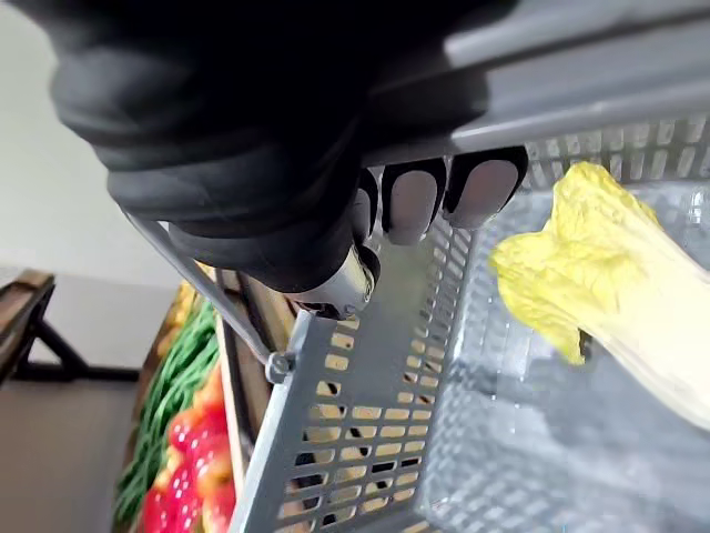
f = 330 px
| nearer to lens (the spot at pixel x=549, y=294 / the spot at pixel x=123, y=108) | The spot at pixel x=123, y=108 |
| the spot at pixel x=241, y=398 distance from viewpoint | 46.5 cm |
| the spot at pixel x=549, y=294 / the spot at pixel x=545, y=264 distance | 2.2 cm |
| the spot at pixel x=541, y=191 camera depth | 28.6 cm |
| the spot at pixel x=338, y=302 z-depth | 10.0 cm |
